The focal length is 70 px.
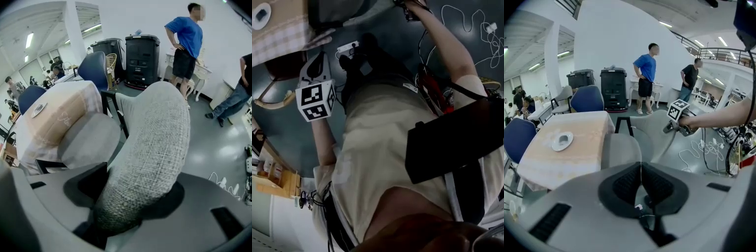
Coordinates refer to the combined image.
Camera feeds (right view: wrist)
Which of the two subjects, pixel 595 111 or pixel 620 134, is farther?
pixel 620 134

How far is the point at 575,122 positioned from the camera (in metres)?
0.533

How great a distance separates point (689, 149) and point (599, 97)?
1666 millimetres

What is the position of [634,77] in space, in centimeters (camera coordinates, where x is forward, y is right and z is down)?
(200.6, 10.7, -146.9)

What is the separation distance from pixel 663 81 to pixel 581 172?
285.3 cm

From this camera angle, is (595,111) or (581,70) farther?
(581,70)

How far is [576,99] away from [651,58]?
1.464 m

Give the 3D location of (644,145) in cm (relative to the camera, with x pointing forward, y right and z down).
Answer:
(117.6, 24.2, 32.3)

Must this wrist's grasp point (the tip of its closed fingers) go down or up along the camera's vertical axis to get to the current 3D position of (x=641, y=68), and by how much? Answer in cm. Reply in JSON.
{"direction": "up", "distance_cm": 121.4}

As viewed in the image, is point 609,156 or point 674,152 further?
point 674,152

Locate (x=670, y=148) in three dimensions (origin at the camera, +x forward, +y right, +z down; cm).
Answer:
(112.1, 69.8, 39.3)

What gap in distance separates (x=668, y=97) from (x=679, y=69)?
3.737ft

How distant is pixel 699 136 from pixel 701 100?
5.398 metres

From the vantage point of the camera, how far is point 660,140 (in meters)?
0.428

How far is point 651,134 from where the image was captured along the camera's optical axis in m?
0.570

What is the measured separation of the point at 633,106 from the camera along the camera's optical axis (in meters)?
2.239

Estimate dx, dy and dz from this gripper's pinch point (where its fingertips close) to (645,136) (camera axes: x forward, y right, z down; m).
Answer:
(1.232, 0.270, 0.136)

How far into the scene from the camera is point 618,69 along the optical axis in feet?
4.324

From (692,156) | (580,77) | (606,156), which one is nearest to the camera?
(606,156)

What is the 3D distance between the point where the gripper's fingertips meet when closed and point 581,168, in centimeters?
32.5

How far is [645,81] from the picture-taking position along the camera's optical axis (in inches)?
54.27

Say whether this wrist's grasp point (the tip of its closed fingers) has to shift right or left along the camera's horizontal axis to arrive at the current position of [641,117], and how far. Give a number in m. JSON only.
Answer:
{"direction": "right", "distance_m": 0.080}

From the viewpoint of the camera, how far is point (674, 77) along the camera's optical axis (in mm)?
2010

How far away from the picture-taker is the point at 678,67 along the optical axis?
178.3 cm

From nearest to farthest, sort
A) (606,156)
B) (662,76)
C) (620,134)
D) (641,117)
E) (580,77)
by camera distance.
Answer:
(606,156) → (641,117) → (620,134) → (580,77) → (662,76)

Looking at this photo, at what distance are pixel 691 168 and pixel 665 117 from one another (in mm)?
1054

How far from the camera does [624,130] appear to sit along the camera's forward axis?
0.797 meters
